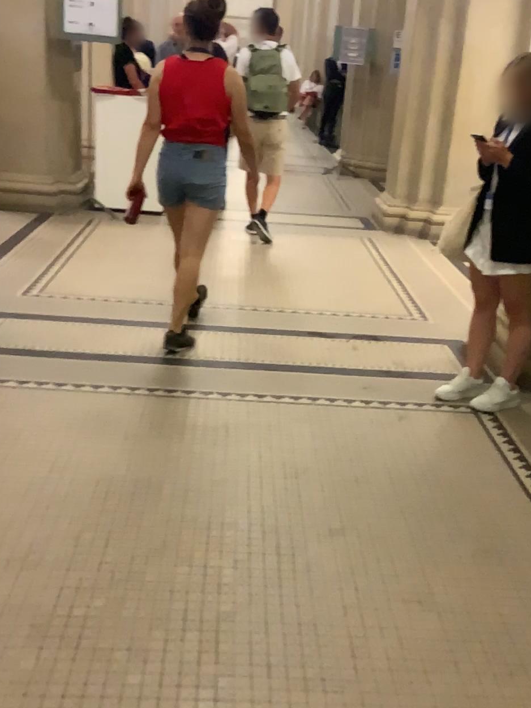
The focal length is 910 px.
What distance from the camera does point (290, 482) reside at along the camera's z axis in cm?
325

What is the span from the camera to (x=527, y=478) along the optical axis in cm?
342

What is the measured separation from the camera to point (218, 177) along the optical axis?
446 cm

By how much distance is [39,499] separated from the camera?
9.85ft

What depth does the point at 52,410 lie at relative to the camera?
375cm

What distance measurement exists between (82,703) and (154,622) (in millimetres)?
353

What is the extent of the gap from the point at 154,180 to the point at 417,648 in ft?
9.47

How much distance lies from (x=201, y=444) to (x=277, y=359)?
1.10 meters

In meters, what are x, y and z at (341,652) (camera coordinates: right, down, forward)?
(0.19, 0.77, 2.33)

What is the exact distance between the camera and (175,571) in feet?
8.65

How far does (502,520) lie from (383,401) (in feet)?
3.61

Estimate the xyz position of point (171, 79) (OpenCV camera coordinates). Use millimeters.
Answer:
(-447, -1306, 4339)

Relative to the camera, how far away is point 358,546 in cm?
285

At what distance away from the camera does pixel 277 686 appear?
7.16 feet

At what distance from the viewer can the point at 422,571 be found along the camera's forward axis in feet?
8.95

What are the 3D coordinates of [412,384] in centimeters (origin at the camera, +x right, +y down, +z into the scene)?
(70, 15, 432)
